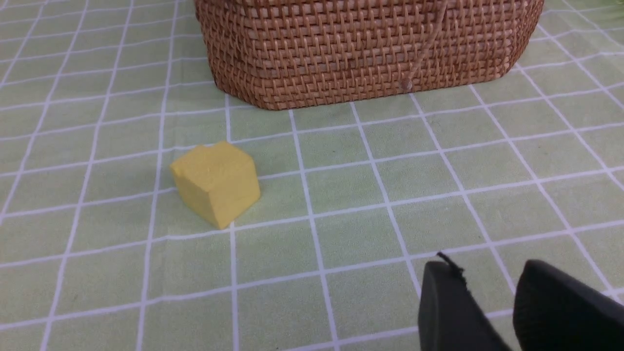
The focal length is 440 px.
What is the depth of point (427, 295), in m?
0.106
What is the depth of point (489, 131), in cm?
31.1
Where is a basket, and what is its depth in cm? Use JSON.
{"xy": [365, 48], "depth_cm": 31.1}
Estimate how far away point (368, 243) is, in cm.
25.1
